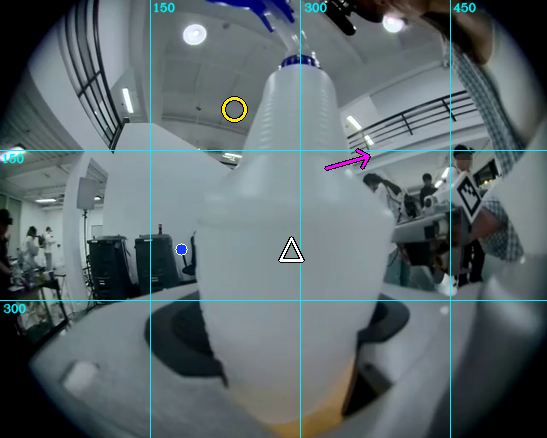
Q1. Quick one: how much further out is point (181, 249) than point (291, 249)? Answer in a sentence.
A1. Behind point (291, 249), at a greater camera distance, sits point (181, 249), by 1.97 m.

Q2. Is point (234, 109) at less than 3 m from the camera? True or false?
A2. false

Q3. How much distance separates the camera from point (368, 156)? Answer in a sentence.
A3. Point (368, 156) is at a depth of 2.53 m.

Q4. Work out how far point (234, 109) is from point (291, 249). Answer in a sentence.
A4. Point (234, 109) and point (291, 249) sit about 5.70 m from each other.

